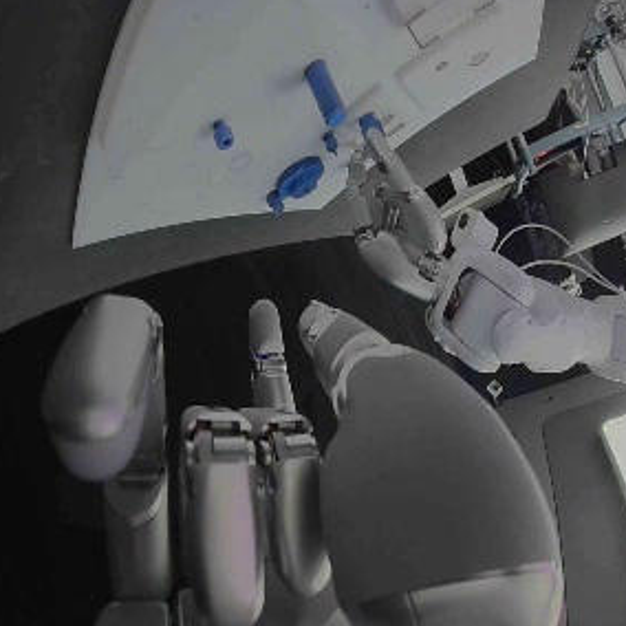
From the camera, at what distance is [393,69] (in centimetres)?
23.1

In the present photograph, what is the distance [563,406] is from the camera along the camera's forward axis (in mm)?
2060

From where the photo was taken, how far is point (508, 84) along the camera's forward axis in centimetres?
34.0

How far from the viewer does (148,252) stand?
1.029 ft

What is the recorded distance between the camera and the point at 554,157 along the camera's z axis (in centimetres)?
118.9

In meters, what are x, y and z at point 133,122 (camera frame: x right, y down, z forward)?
(-0.098, -0.088, 0.139)

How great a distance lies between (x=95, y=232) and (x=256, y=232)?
277 mm

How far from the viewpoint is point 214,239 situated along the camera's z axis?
1.314 ft

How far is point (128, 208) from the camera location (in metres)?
0.216

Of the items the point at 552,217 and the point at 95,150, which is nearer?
the point at 95,150

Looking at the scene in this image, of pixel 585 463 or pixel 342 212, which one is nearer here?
pixel 342 212

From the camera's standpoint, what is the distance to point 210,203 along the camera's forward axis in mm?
293

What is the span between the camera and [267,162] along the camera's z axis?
0.919 ft

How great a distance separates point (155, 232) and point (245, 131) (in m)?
0.144

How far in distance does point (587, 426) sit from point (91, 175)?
292.7 centimetres

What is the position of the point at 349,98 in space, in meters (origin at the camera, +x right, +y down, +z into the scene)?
(0.030, -0.155, 0.245)

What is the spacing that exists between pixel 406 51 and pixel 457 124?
0.916 ft

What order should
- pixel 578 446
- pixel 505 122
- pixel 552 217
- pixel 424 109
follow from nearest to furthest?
1. pixel 424 109
2. pixel 505 122
3. pixel 552 217
4. pixel 578 446

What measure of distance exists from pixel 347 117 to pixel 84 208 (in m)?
0.235

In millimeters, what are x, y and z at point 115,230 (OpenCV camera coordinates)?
(-172, -64, 229)

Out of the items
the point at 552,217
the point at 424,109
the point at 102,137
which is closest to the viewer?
the point at 102,137

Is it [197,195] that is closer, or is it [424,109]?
[197,195]
